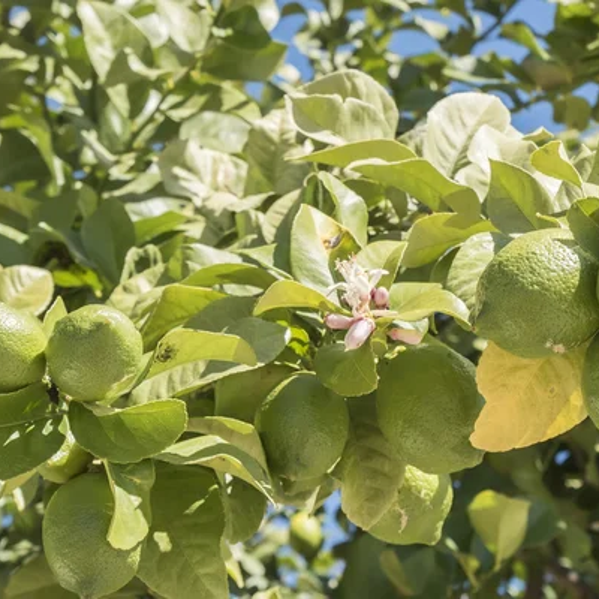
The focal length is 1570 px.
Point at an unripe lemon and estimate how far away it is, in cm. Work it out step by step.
Position in the image: (539, 295)
Endpoints: (499, 345), (578, 247)
Size in pixels = sqrt((578 - 499)**2 + (345 - 247)**2) = 126 px
Real size ~ 5.9 cm
Distance = focal length * real size / size in pixels = 1570 * 5.9 / 126 = 73.5 cm
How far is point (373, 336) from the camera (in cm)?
82.2
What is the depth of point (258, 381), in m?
0.875
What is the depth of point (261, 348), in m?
0.816
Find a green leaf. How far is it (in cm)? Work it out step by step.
Position in the image: (211, 369)
Endpoints: (134, 400), (280, 325)
Size in pixels = sqrt((280 - 134)**2 + (400 - 325)**2) = 164 px
Real size ~ 8.6 cm
Distance = focal length * real size / size in pixels = 1570 * 8.6 / 164 = 82.3 cm
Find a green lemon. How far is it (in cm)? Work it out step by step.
Position in the image: (430, 408)
Endpoints: (415, 346), (445, 472)
Size in pixels = sqrt((445 - 415)**2 + (472 - 346)**2) = 130 px
Real size ~ 6.7 cm
Distance = focal length * real size / size in pixels = 1570 * 6.7 / 130 = 80.9 cm
